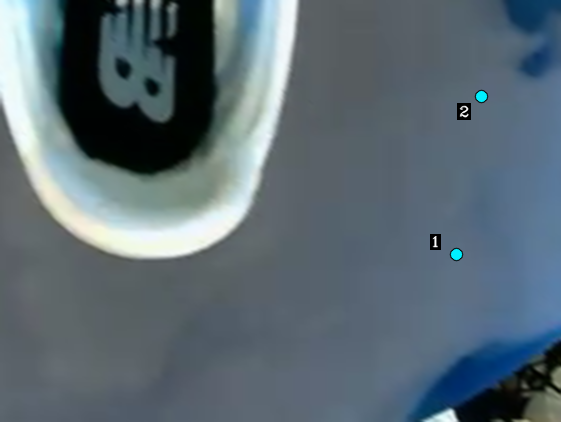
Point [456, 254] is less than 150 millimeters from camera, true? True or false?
False

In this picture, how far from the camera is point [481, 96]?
267 millimeters

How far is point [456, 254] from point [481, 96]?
106 millimeters

